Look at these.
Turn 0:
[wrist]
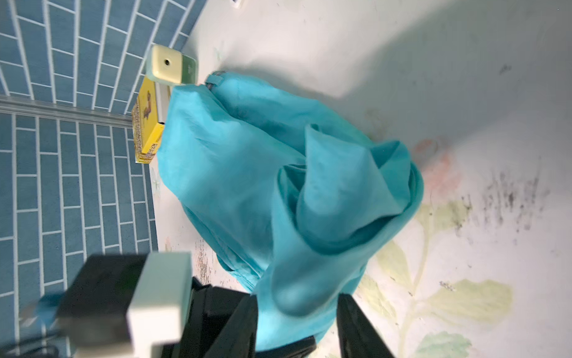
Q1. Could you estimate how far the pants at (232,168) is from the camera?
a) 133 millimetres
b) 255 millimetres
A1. b)

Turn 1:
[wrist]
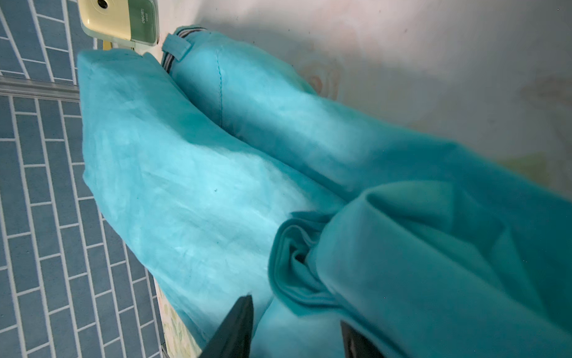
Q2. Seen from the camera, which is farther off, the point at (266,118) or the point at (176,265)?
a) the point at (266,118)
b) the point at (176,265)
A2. b)

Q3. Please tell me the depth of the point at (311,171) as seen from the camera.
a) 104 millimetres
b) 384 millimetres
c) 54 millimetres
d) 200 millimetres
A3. a)

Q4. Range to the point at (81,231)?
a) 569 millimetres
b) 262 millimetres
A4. a)

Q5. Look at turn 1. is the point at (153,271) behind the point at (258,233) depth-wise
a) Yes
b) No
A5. a)

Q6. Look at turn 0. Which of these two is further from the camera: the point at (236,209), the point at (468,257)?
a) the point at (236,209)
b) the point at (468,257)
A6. a)

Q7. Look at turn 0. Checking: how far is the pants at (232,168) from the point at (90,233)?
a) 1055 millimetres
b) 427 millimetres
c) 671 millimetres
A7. c)

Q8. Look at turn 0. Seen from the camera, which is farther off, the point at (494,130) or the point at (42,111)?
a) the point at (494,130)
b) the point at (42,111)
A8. b)

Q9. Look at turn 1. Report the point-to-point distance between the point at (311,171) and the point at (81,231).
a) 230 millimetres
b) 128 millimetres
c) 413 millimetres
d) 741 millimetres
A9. d)

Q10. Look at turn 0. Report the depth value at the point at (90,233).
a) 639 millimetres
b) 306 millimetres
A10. a)

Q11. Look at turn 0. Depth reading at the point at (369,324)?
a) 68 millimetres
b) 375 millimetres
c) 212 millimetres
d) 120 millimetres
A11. a)

